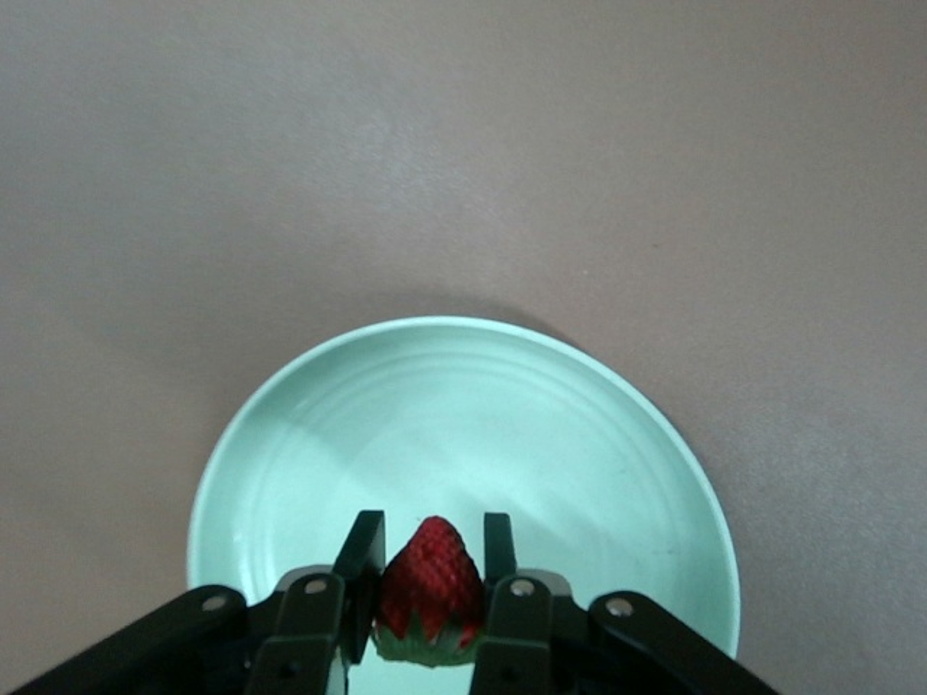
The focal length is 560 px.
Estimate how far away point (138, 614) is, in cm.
24.9
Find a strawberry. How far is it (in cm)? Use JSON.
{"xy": [430, 587], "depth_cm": 13.5}
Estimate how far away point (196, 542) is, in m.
0.213
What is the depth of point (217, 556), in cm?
21.9
